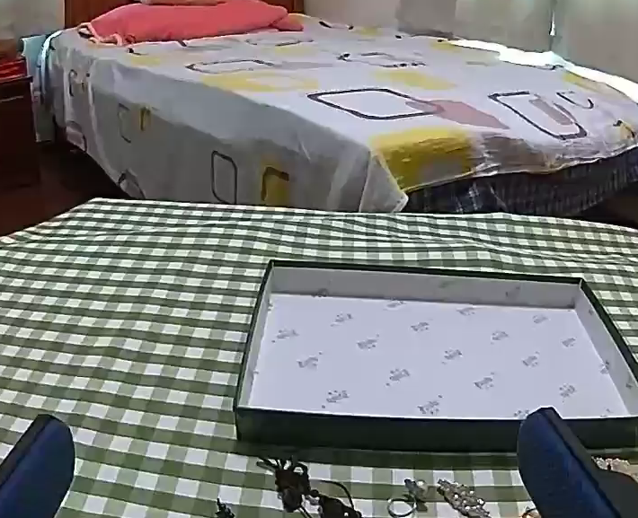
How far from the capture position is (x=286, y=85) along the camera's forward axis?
3.716 ft

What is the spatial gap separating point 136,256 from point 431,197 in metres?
0.50

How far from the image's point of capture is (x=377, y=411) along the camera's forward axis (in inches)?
16.31

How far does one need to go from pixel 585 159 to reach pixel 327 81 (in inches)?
25.55

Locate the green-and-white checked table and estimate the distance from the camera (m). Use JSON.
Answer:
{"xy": [145, 311], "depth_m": 0.515}

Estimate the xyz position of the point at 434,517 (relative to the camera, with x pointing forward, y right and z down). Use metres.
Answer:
(0.327, 0.077, 0.168)

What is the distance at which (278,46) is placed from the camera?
1.85 m

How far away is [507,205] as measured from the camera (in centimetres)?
106.0

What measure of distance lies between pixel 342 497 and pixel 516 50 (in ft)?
6.77

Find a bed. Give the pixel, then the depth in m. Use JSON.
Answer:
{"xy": [335, 104], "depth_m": 0.998}

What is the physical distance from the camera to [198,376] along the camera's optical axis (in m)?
0.44

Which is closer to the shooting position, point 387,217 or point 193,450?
point 193,450

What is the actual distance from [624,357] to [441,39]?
2.11 m

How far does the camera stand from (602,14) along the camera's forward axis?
5.380ft

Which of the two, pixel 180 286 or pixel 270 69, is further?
pixel 270 69

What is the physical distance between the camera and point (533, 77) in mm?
1603

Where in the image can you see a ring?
(402, 504)

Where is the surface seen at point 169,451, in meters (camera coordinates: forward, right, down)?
(0.368, -0.106, 0.138)

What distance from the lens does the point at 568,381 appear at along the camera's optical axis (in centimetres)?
44.8

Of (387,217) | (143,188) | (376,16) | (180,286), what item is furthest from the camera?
(376,16)

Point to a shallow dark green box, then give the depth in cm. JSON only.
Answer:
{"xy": [446, 427], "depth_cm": 36.2}
